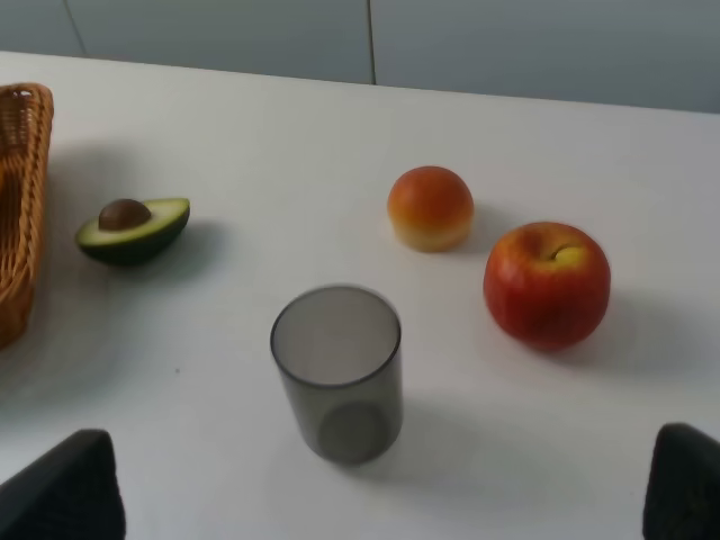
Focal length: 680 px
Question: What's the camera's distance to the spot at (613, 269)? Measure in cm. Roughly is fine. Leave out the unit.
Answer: 50

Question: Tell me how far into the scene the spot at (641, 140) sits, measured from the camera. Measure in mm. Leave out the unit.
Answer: 605

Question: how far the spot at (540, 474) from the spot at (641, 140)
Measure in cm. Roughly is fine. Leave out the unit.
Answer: 35

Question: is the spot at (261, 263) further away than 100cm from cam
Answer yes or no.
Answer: no

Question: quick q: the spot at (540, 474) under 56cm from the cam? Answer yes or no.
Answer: yes

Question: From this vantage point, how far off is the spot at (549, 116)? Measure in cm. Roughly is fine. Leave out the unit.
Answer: 64

